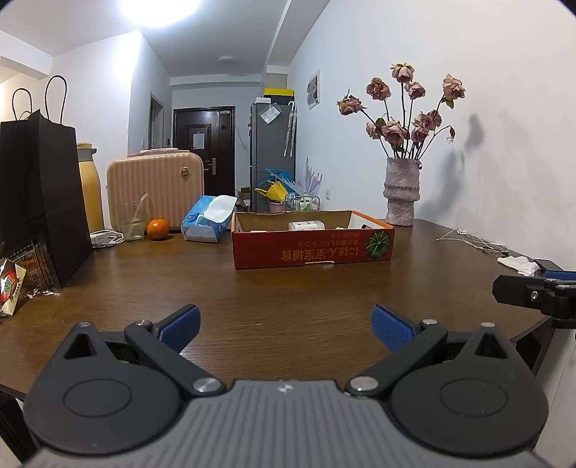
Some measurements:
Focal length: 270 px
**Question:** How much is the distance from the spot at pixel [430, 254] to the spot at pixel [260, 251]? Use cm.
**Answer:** The distance is about 40.9cm.

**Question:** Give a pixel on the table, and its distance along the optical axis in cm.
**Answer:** [288, 288], 41.6cm

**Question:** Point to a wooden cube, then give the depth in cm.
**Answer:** I can't see the wooden cube here.

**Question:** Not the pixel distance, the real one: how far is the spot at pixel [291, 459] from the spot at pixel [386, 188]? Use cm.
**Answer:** 96.7cm or so.

